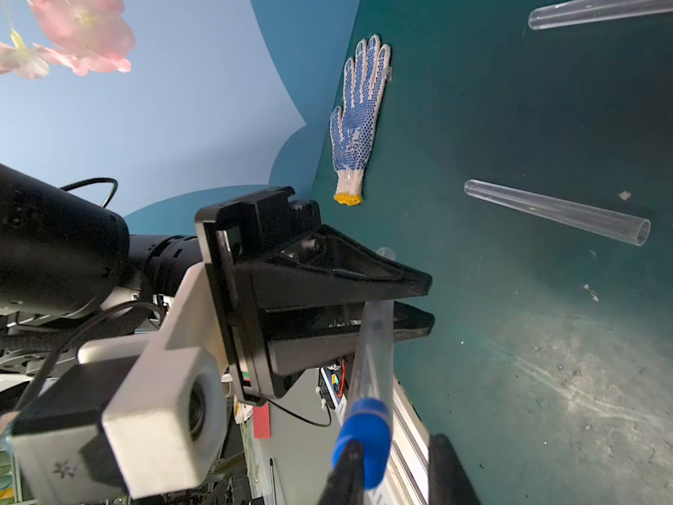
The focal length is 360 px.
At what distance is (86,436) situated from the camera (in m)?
0.106

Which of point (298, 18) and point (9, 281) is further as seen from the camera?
point (298, 18)

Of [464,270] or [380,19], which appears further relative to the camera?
[380,19]

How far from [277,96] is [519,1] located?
0.428 metres

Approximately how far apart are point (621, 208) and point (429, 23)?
292 mm

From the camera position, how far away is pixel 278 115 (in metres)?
0.645

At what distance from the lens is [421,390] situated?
350mm

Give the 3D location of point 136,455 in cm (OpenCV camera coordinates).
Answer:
(-5.3, 5.1, 10.5)

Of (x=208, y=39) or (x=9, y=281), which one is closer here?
(x=9, y=281)

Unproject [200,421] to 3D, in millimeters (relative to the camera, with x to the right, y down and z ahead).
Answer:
(-40, 47, 114)

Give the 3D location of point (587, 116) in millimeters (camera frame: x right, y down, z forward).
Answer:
(171, -86, 222)

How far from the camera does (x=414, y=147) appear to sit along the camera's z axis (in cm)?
39.3

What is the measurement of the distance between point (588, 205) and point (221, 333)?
0.233 metres

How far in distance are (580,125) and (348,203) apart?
0.323 metres

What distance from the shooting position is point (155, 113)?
23.94 inches

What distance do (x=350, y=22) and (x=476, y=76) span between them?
13.63 inches

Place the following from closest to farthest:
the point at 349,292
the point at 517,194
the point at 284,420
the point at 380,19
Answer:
the point at 349,292 < the point at 517,194 < the point at 380,19 < the point at 284,420

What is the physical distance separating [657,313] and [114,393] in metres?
0.251

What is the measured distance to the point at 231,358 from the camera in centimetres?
18.3

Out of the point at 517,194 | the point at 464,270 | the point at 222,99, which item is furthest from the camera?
the point at 222,99

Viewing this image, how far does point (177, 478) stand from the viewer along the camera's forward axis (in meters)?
0.107

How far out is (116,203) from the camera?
2.201ft

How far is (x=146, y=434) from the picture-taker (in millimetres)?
104
